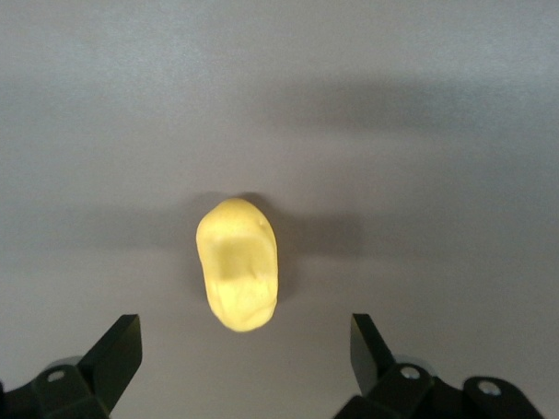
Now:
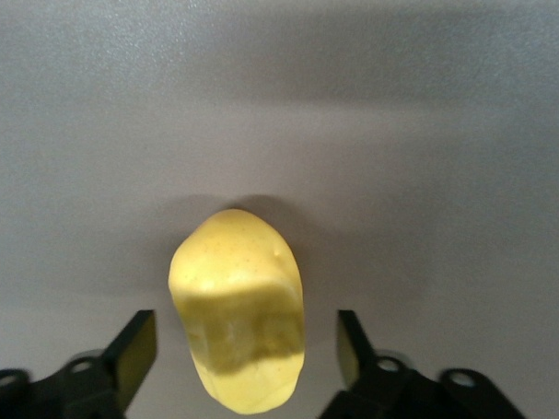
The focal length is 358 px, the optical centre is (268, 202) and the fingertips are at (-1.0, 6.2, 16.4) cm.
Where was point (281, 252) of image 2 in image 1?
[264, 223]
